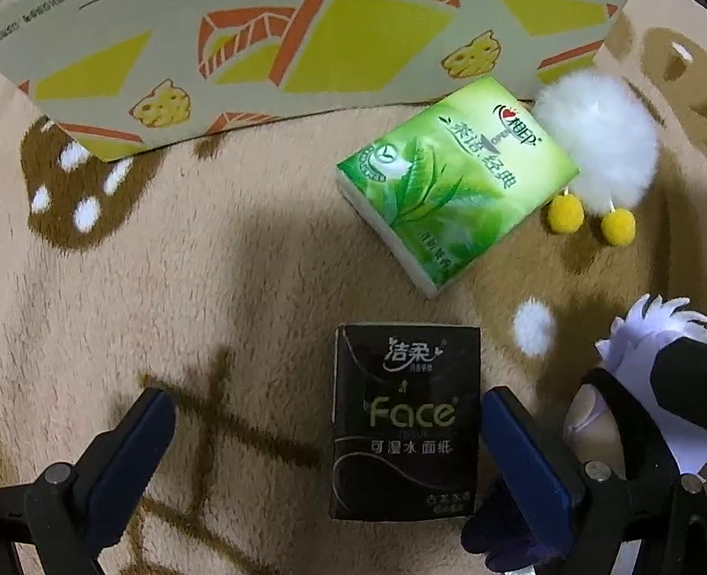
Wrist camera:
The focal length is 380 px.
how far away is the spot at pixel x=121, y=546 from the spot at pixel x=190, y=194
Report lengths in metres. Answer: Close to 0.159m.
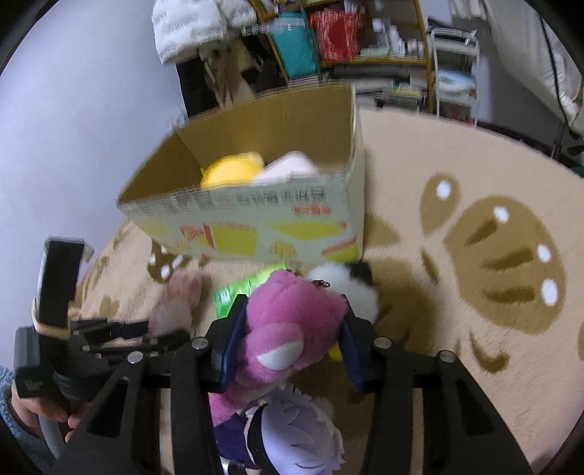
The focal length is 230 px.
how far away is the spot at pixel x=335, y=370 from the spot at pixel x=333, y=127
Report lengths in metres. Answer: Close to 0.236m.
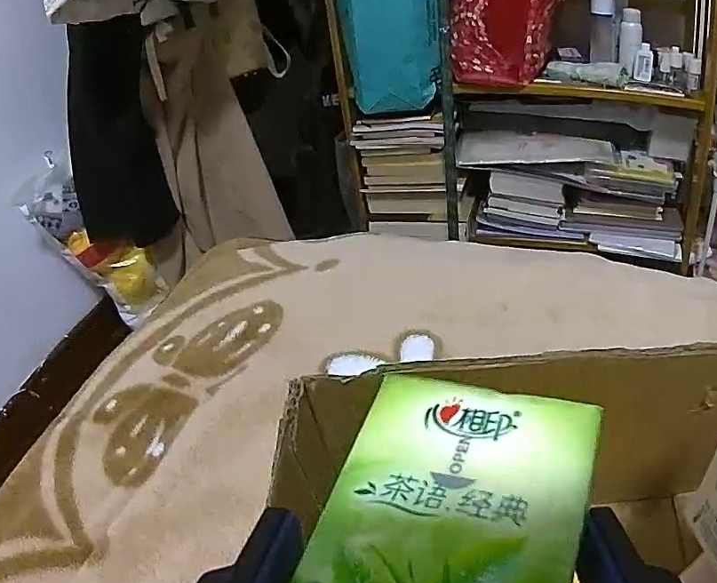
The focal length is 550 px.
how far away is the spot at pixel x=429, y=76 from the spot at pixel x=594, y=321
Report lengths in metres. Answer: Close to 0.679m.
